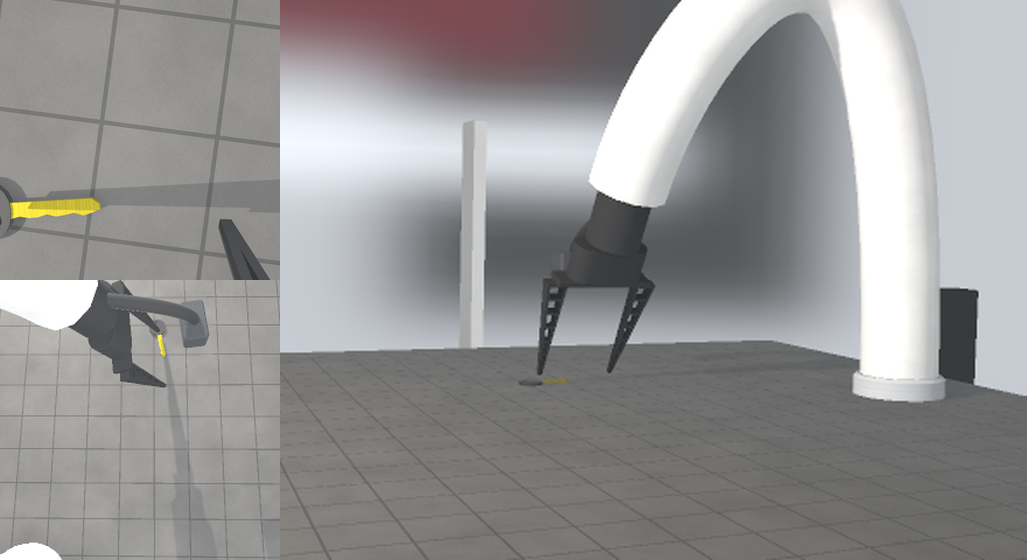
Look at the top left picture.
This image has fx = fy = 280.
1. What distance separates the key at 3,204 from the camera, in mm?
about 104 millimeters
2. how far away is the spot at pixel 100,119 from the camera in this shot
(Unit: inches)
about 4.2 inches
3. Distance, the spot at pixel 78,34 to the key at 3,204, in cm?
about 6.9 centimeters
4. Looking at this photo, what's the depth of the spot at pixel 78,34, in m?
about 0.106 meters
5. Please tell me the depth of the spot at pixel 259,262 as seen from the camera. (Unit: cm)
about 10.5 centimeters
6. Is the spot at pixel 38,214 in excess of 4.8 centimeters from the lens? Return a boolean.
true
